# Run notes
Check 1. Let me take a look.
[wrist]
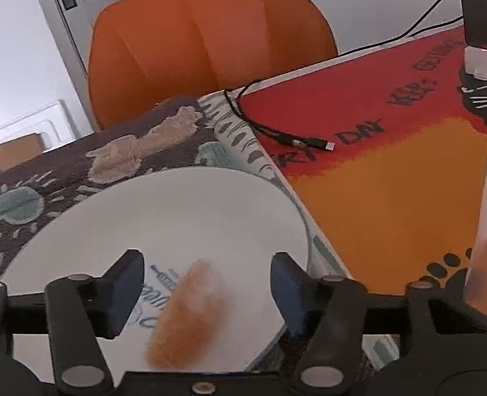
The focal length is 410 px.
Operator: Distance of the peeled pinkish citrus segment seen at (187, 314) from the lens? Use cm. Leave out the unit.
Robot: 22.4
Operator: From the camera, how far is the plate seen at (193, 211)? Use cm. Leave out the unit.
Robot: 28.8
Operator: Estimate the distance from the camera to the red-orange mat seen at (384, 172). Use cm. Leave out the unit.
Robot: 31.4
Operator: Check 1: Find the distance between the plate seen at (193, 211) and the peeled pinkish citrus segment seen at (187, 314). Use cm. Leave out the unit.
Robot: 8.6
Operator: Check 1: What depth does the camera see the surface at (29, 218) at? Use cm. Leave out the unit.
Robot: 37.7
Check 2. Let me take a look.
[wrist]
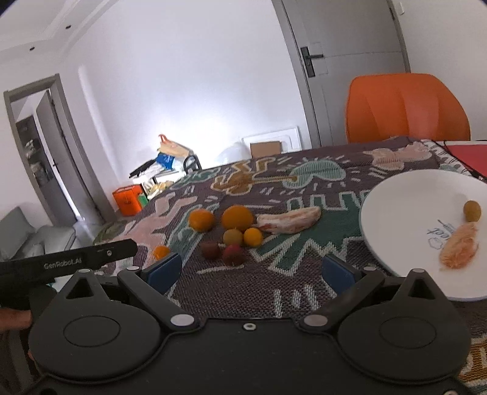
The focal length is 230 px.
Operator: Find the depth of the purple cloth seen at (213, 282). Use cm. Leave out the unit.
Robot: 24.2
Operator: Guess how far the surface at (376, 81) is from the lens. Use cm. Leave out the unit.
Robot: 60.2
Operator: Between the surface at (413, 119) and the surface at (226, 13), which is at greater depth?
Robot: surface at (226, 13)
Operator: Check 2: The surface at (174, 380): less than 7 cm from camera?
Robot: Yes
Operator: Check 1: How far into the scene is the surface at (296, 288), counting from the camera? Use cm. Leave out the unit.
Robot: 10.0
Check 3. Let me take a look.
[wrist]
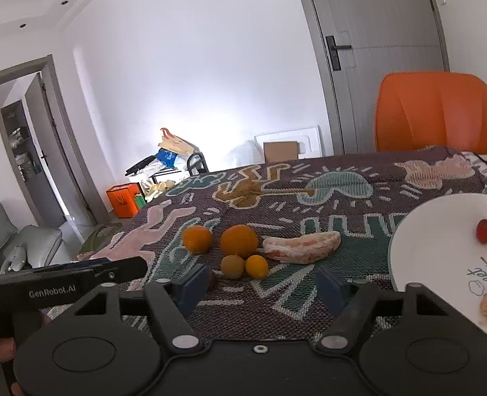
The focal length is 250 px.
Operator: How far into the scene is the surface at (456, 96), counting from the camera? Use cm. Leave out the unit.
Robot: 49.9
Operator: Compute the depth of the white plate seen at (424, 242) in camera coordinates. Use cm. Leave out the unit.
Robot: 18.7
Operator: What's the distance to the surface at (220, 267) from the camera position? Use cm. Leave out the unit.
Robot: 26.0
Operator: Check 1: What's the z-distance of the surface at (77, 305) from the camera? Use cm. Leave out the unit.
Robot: 8.1
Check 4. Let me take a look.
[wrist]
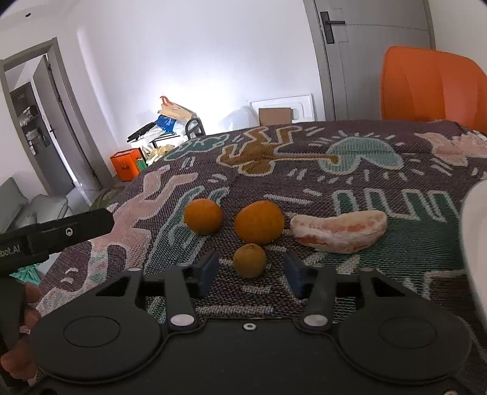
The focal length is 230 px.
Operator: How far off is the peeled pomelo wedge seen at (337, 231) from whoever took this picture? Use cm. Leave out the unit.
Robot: 16.7
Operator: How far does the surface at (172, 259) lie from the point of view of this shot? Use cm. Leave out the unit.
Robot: 20.5
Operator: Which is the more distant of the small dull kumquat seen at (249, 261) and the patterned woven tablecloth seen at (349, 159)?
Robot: patterned woven tablecloth
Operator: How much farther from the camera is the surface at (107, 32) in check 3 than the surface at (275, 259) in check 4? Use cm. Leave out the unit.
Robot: 153.1
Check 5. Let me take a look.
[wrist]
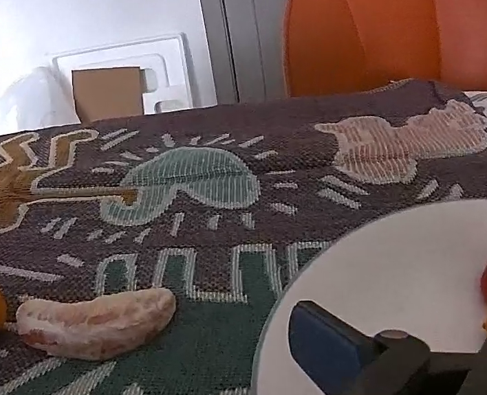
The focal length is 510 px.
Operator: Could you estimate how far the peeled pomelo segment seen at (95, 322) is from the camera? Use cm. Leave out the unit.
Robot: 23.6
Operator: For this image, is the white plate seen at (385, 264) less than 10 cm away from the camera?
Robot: No
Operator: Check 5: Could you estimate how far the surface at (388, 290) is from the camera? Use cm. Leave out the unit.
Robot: 23.1
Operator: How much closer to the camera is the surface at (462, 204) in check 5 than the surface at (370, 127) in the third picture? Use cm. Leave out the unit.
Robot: 120.4
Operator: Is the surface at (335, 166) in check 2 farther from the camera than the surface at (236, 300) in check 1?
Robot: Yes
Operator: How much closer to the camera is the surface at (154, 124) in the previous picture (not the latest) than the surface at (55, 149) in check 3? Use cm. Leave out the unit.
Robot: 46.0
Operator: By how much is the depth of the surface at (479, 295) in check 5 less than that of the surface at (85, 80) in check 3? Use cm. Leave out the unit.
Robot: 181.6
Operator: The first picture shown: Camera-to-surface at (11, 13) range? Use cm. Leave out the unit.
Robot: 132.6
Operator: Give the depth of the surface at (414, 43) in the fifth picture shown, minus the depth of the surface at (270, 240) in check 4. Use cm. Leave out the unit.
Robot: 50.0
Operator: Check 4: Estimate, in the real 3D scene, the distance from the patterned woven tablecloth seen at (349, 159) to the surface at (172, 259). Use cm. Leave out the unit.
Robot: 24.3
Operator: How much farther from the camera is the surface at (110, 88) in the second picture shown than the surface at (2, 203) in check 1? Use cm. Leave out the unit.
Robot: 140.7
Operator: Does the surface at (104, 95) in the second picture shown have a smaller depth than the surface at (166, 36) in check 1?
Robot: No
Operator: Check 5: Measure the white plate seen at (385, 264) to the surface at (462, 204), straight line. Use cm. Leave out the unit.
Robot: 5.7
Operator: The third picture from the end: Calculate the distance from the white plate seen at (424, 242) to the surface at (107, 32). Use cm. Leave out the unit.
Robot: 261.7
